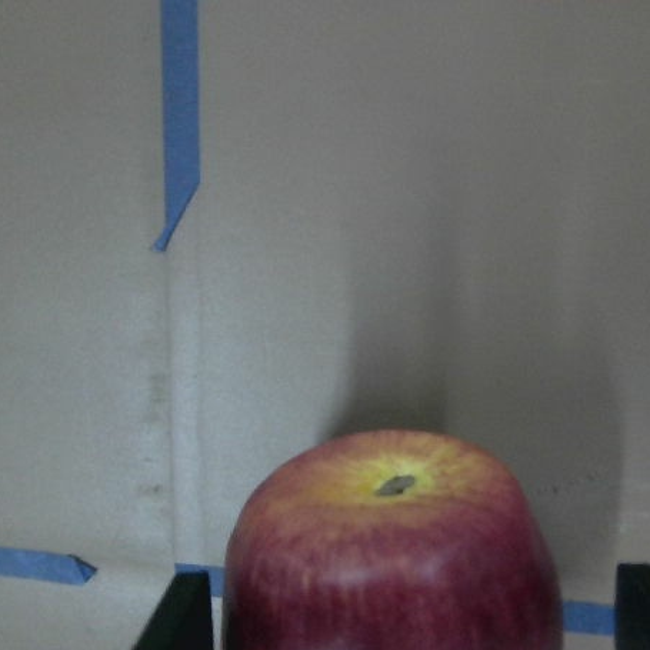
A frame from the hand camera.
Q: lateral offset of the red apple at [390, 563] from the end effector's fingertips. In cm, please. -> Left by 0.6 centimeters.
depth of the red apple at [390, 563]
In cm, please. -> 12.6 centimeters.
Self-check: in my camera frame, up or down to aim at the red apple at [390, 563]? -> Up.
